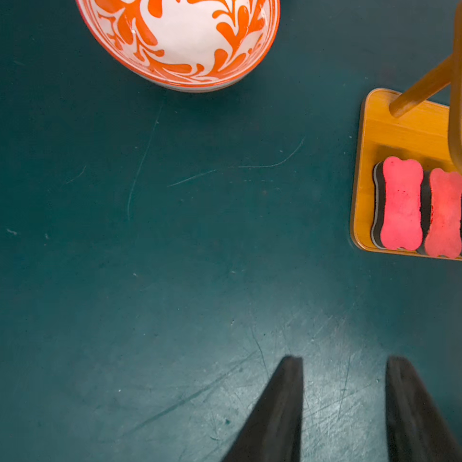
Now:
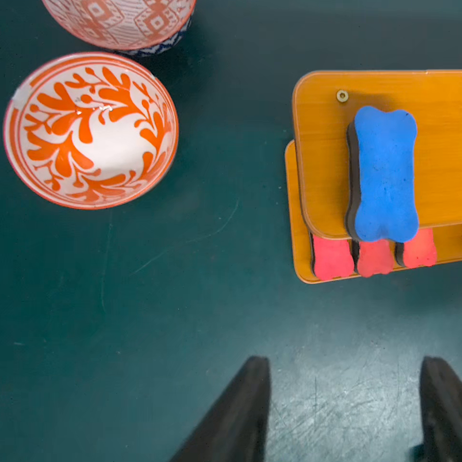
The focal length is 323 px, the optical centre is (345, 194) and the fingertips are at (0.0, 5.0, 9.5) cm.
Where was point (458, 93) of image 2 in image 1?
out of view
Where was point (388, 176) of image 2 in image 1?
out of view
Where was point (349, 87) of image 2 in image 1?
out of view
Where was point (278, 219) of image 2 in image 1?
[342, 171]
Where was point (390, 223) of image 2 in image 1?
out of view
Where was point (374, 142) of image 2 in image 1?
out of view
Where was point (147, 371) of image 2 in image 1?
[163, 305]
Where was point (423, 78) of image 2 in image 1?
out of view
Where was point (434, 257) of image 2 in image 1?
out of view
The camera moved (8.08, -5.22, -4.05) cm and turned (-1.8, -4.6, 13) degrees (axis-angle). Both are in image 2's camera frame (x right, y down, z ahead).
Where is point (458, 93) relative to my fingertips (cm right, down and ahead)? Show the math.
Same point in image 1: out of view, so can't triangulate
Estimated depth: about 21.4 cm
Right of the camera: about 7.5 cm
Down from the camera: about -6.3 cm
Offset = (right, down, depth) - fingertips = (7.5, -6.3, 21.4) - (0.0, 5.0, 9.5) = (7.5, -11.3, 11.9) cm
Is that point where the fingertips would close? no
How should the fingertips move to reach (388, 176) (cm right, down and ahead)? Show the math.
Same point in image 1: out of view, so can't triangulate
Estimated depth: about 17.5 cm
Right of the camera = (x - centre x) * depth / focal length = (388 - 345) * 17.5 / 323 = 2.3 cm
Down from the camera = (y - centre y) * depth / focal length = (176 - 194) * 17.5 / 323 = -1.0 cm
Offset = (right, down, depth) - fingertips = (2.3, -1.0, 17.5) - (0.0, 5.0, 9.5) = (2.3, -6.0, 8.0) cm
Is that point where the fingertips would close? no
